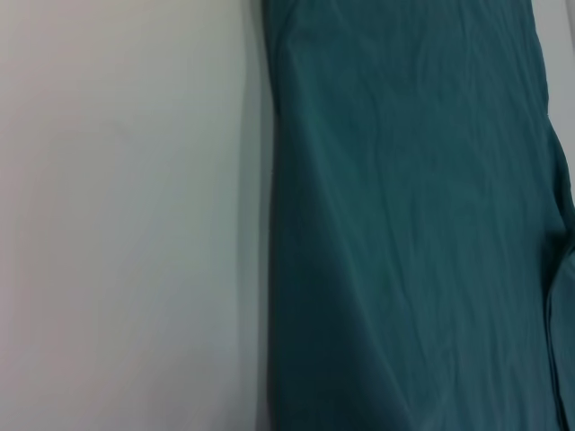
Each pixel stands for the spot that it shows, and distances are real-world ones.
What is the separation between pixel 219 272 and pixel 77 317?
52 mm

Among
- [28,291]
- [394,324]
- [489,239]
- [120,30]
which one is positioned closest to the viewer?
[28,291]

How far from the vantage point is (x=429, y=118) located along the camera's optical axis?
344mm

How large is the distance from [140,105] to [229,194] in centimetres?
4.3

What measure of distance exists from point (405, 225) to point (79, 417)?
0.198 metres

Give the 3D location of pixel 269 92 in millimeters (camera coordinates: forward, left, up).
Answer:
(220, 5, 51)

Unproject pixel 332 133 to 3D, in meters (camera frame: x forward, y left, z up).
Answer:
(0.244, -0.023, 0.038)

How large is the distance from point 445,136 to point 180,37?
22.5 centimetres

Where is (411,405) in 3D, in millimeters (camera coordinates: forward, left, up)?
(252, -59, -85)

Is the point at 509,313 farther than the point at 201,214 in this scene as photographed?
Yes

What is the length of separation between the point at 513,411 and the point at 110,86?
32.3 centimetres

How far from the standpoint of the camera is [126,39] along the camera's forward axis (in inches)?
6.57

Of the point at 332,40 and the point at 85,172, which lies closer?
the point at 85,172

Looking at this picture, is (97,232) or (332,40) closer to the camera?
(97,232)

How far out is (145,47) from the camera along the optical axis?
173mm

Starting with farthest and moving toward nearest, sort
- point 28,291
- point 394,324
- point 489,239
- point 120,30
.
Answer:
point 489,239, point 394,324, point 120,30, point 28,291

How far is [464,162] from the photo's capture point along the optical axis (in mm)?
379

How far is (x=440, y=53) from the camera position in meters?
0.387

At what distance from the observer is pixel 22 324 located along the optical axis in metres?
0.126

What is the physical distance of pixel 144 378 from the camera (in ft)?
0.486

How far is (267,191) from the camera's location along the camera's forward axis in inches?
8.16

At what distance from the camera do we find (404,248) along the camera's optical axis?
0.281 metres

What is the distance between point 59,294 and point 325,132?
0.453 feet
